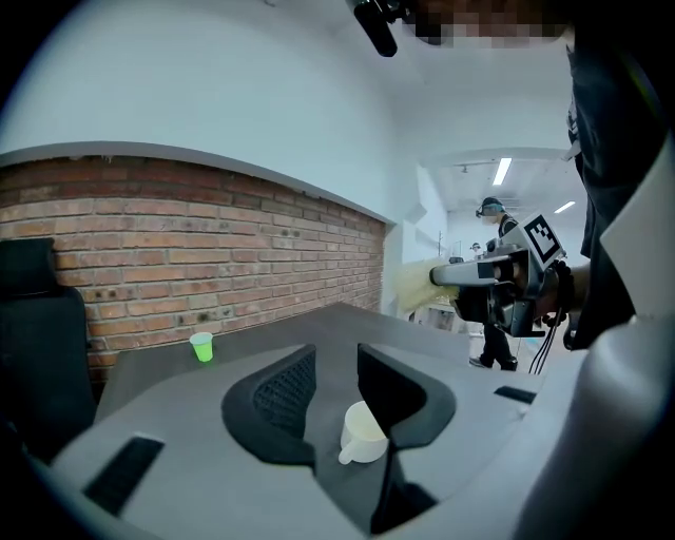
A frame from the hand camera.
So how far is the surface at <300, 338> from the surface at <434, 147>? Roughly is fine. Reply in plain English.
distance from the surface at <300, 338> to the surface at <434, 147> is roughly 2091 millimeters
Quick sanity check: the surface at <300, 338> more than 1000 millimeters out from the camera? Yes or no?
no
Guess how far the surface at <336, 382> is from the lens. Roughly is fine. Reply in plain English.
The surface at <336, 382> has a depth from the camera of 408 millimeters.
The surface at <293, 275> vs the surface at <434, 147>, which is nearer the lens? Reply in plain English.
Of the surface at <293, 275> and the surface at <434, 147>, the camera is closer to the surface at <293, 275>.
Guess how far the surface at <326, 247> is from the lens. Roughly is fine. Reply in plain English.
Judging by eye, the surface at <326, 247> is 1038 millimeters from the camera.
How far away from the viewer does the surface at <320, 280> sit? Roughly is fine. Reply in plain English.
The image puts the surface at <320, 280> at a depth of 1015 millimeters.
